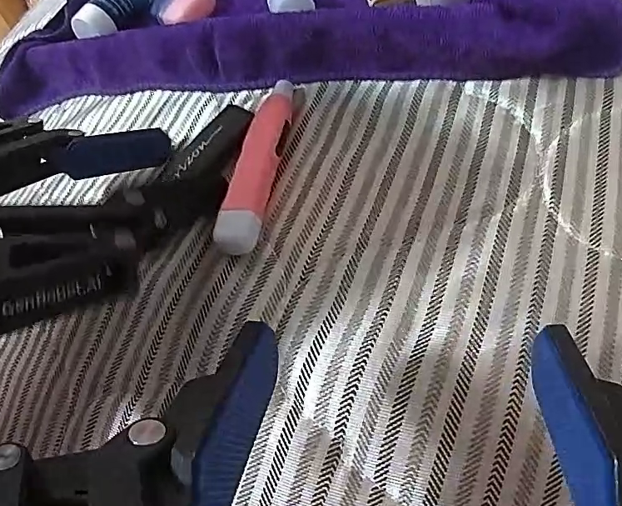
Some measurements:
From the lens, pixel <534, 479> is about 12.3 cm away.
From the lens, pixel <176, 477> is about 7.6 cm away.
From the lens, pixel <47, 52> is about 29.4 cm away.
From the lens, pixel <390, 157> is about 19.7 cm away.
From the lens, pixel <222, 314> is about 18.5 cm away.
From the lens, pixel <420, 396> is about 14.7 cm away.
